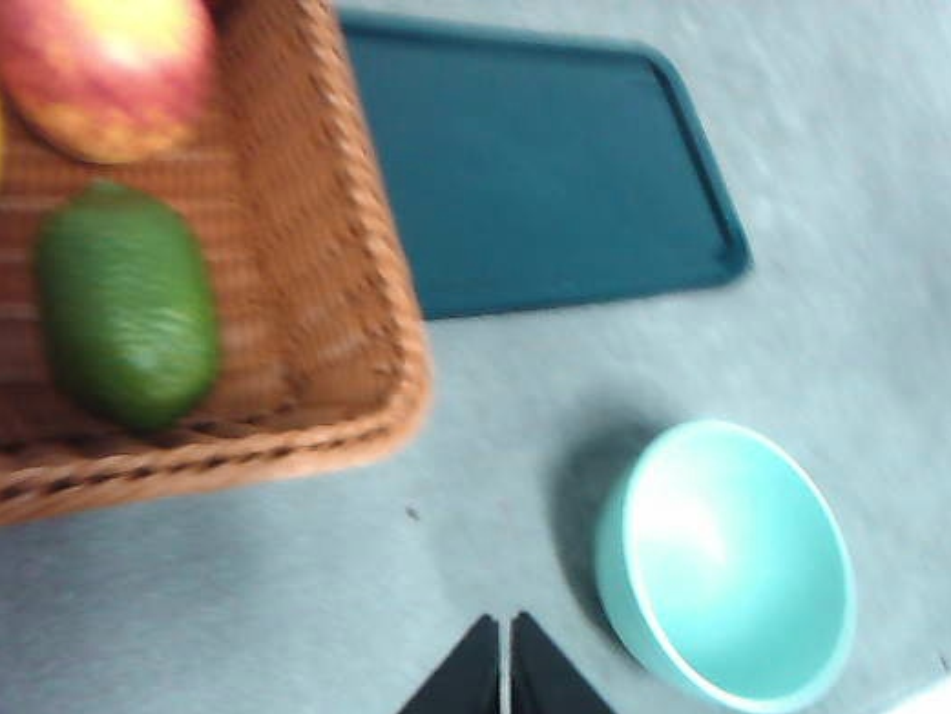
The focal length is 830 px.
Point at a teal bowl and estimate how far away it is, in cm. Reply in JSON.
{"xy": [725, 561], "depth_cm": 41.1}
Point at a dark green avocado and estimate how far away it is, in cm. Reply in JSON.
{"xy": [130, 305], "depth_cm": 25.2}
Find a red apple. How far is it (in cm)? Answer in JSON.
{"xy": [101, 72], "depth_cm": 27.0}
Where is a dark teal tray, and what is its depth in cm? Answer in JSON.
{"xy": [528, 167], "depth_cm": 44.0}
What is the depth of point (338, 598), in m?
0.313
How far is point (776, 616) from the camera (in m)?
0.381
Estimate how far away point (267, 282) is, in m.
0.335
